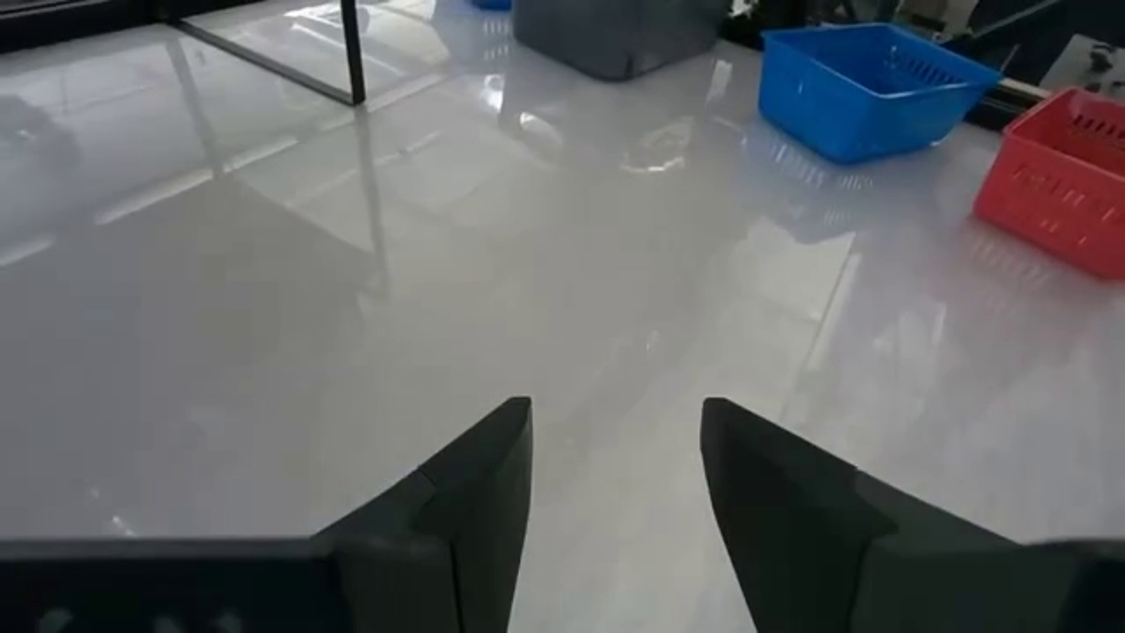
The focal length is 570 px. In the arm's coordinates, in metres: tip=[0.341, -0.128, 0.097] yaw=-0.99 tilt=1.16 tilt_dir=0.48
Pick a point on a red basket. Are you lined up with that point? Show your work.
Red basket: pixel (1052, 192)
Going straight down, the gripper lands at: (526, 614)
Offset right in the image ≈ 0.302 m
Offset up in the image ≈ 0.240 m
Image right, in the arm's axes = (cos(yaw), sin(yaw)) = (cos(-0.99), sin(-0.99)) = (0.549, -0.836)
Image up, in the arm's axes = (-sin(yaw), cos(yaw)) = (0.836, 0.549)
Move = offset right × image right + offset up × image up = 0.302 × (0.549, -0.836) + 0.240 × (0.836, 0.549) = (0.366, -0.121) m
Goal = tip + move = (0.341, -0.128) + (0.366, -0.121) = (0.707, -0.249) m
Distance to move = √(0.366² + (-0.121)²) = 0.385 m
Lined up (within 0.02 m)? 0.385 ≥ 0.02, so no
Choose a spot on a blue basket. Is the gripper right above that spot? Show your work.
Blue basket: pixel (869, 94)
Going straight down, the gripper lands at: (526, 614)
Offset right in the image ≈ 0.197 m
Offset up in the image ≈ 0.308 m
Image right, in the arm's axes = (cos(yaw), sin(yaw)) = (cos(-0.99), sin(-0.99)) = (0.549, -0.836)
Image up, in the arm's axes = (-sin(yaw), cos(yaw)) = (0.836, 0.549)
Move = offset right × image right + offset up × image up = 0.197 × (0.549, -0.836) + 0.308 × (0.836, 0.549) = (0.366, 0.004) m
Goal = tip + move = (0.341, -0.128) + (0.366, 0.004) = (0.707, -0.124) m
Distance to move = √(0.366² + 0.004²) = 0.366 m
Lined up (within 0.02 m)? 0.366 ≥ 0.02, so no
